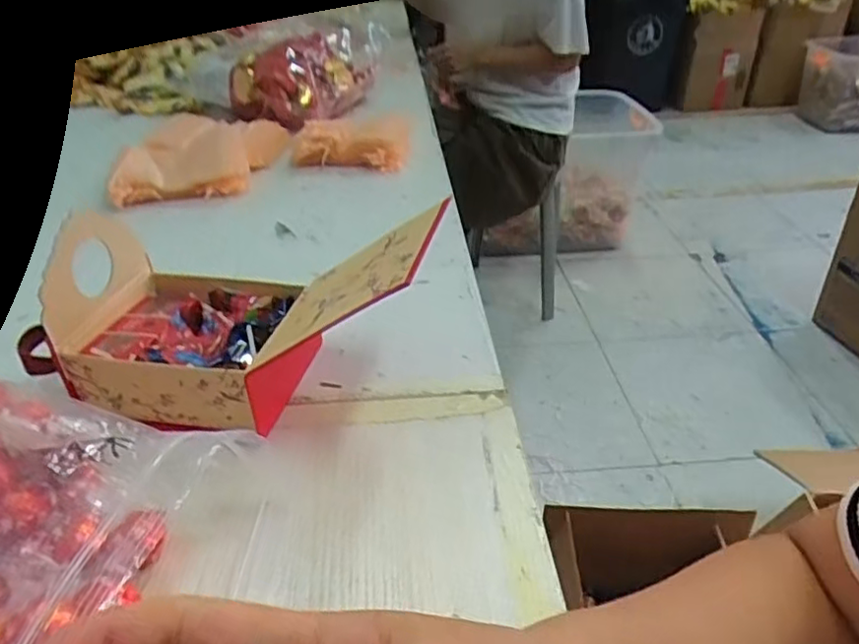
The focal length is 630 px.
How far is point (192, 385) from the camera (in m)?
0.39
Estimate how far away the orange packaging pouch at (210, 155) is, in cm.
84.3
